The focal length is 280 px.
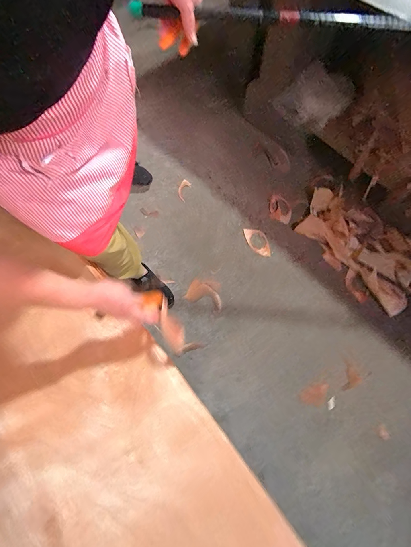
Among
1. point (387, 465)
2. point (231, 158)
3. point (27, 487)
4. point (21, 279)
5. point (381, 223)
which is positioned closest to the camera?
point (21, 279)

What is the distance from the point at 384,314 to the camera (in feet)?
3.511

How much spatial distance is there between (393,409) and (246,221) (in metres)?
0.898

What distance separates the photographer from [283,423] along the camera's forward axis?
3.167 feet

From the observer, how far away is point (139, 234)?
1.235m

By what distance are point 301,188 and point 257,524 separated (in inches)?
47.74

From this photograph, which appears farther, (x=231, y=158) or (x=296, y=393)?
(x=231, y=158)

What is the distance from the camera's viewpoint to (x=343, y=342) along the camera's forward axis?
1.066 meters

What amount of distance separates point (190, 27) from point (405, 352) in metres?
1.184

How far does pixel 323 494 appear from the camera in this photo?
875 millimetres

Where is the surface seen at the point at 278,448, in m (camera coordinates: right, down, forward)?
(0.240, 0.579, 0.925)

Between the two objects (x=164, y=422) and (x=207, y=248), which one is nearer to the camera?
(x=164, y=422)

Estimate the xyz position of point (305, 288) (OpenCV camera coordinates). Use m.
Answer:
(0.403, 0.061, 1.130)

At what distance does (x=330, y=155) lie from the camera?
1213 millimetres

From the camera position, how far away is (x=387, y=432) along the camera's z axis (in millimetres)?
960

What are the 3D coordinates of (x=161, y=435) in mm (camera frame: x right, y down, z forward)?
(-96, 351, 604)

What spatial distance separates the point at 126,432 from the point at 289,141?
1.336 meters

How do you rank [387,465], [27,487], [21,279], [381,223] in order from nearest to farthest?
[21,279] → [27,487] → [387,465] → [381,223]

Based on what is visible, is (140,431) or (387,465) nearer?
(140,431)

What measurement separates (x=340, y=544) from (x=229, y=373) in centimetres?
55.2

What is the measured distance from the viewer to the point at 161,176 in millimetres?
1354

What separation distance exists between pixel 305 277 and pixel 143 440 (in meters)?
0.850

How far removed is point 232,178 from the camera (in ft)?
4.612
